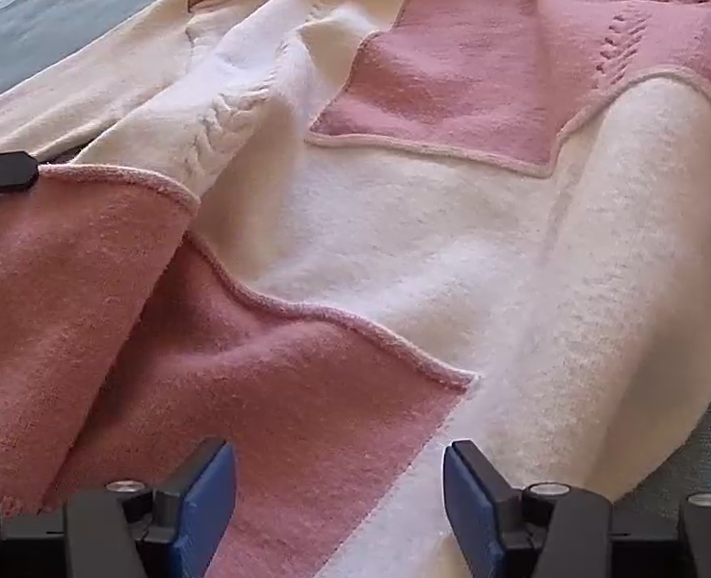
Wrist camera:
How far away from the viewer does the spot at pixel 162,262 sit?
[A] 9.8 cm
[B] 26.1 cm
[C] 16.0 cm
B
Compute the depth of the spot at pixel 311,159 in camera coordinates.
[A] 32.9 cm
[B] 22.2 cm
A
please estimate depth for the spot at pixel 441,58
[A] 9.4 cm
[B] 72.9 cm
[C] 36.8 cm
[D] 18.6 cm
C
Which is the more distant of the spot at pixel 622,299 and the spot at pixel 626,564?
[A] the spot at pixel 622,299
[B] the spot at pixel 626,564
A
